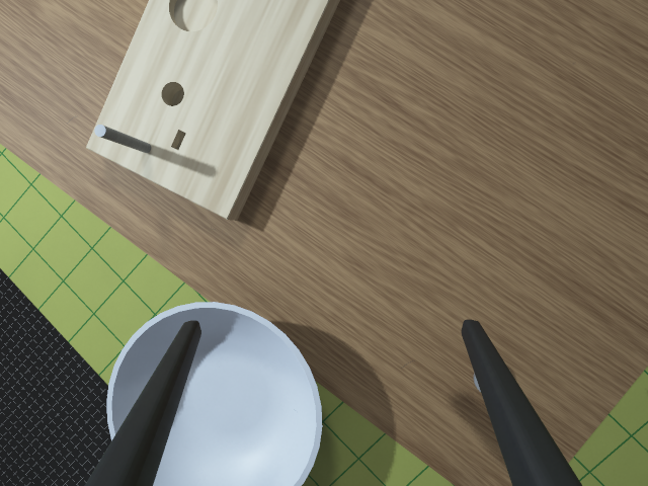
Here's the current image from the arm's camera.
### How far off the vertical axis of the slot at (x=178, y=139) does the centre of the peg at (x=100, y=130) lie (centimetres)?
1.9

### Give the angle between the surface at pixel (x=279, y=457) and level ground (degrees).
45

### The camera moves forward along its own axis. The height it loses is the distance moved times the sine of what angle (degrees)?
82

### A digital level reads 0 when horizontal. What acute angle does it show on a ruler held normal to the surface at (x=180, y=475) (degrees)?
39

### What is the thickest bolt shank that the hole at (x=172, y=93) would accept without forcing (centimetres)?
1.3

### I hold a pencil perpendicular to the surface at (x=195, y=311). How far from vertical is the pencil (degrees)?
62

